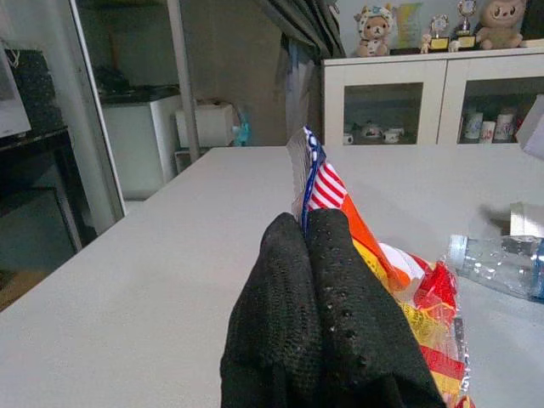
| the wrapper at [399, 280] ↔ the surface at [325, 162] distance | 59 mm |
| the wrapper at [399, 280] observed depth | 131 mm |
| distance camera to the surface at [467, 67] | 989 mm |
